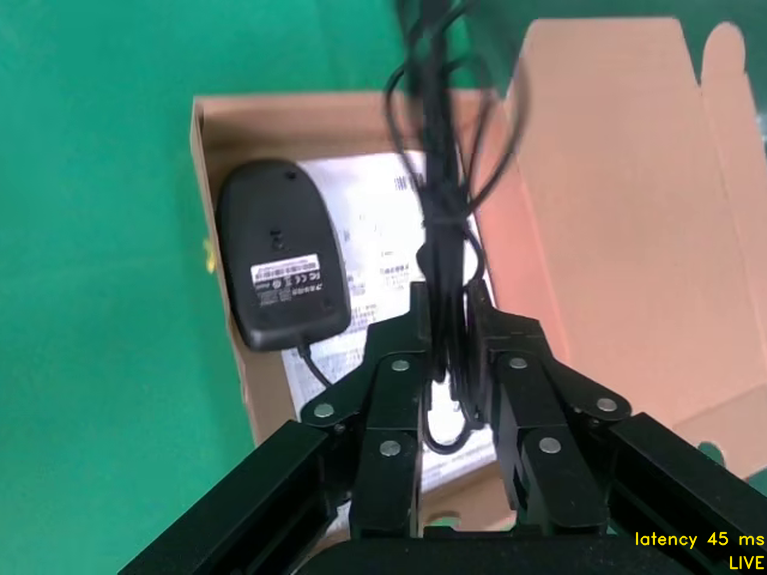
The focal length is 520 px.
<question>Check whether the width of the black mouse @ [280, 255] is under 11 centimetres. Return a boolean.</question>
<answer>True</answer>
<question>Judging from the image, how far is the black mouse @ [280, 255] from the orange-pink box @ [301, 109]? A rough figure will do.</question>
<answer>Approximately 8 centimetres.</answer>
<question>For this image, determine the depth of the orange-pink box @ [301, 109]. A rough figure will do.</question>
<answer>Depth: 28 centimetres.</answer>
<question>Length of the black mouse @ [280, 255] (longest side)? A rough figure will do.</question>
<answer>Roughly 10 centimetres.</answer>
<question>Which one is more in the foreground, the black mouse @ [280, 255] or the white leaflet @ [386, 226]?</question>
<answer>The black mouse sits closer.</answer>
